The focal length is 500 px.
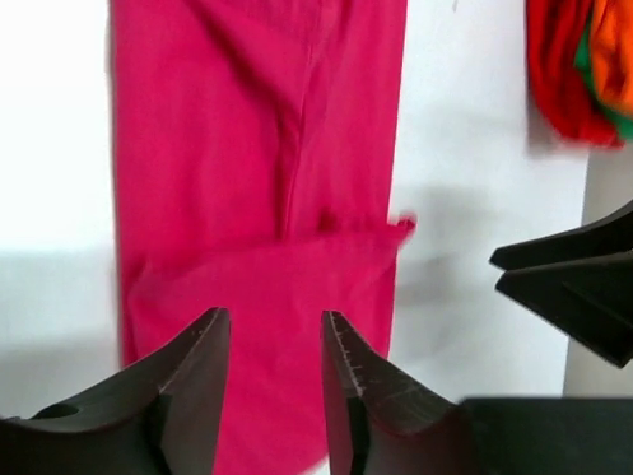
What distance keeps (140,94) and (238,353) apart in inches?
5.68

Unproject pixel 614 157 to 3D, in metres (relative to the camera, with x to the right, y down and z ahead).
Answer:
(0.417, -0.112, 0.724)

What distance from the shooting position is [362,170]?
35.3cm

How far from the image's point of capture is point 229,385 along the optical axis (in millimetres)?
273

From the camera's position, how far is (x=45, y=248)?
0.206 meters

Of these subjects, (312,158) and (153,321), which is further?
(312,158)

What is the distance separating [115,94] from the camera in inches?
8.80

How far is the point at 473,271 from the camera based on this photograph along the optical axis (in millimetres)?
496

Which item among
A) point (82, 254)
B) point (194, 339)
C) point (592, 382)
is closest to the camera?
point (194, 339)

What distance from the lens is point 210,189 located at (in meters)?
0.263

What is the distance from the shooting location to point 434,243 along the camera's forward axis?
43.8 cm

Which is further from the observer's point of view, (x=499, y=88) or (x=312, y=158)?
(x=499, y=88)

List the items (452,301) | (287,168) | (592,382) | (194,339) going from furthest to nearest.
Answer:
(592,382) → (452,301) → (287,168) → (194,339)

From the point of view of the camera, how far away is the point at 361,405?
0.079m

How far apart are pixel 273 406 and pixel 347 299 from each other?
0.087 meters

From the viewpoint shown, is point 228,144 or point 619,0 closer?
point 228,144

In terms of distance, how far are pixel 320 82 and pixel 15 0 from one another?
168 mm

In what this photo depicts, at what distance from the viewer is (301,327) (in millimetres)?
307

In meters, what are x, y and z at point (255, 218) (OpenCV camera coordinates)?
(-0.035, -0.011, 0.287)

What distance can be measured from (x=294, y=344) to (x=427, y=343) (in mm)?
182

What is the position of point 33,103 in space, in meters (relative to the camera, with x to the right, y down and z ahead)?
(-0.115, -0.054, 0.199)

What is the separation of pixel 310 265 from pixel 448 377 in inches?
9.74

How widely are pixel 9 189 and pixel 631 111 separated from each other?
0.550m
